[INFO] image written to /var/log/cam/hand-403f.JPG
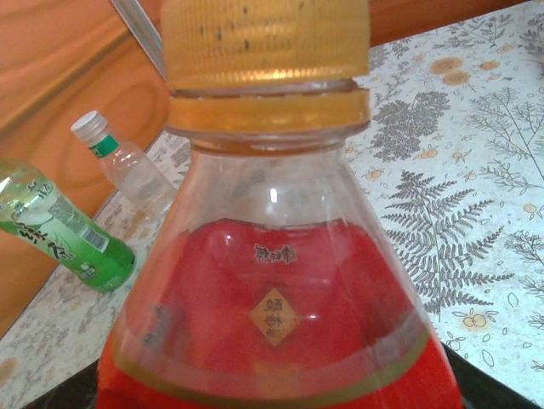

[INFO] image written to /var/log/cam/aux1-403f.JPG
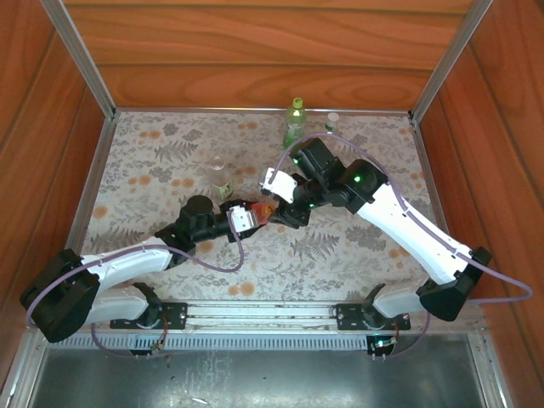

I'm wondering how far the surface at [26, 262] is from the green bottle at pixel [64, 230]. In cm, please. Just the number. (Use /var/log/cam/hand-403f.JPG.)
24.8
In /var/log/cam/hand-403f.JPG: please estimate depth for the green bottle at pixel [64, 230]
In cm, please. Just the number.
36.0
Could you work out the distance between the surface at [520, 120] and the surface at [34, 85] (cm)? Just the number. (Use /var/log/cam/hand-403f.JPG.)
70.3
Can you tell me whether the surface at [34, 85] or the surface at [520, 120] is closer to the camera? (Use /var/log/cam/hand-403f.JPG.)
surface at [520, 120]
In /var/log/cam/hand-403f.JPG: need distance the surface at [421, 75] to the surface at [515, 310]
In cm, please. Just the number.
34.1
